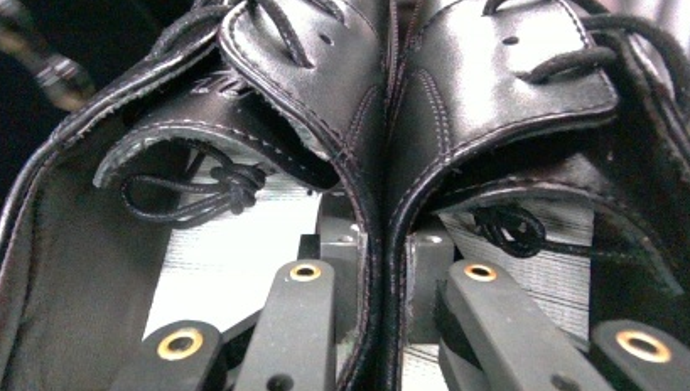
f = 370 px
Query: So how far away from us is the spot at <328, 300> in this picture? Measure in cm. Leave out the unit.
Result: 6.5
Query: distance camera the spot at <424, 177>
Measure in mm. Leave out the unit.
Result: 79
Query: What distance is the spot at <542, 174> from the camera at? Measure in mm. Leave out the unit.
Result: 77
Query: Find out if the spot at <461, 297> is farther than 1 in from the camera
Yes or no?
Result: Yes.
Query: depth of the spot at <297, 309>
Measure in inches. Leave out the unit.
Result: 2.5
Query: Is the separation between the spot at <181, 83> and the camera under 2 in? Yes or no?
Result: No.
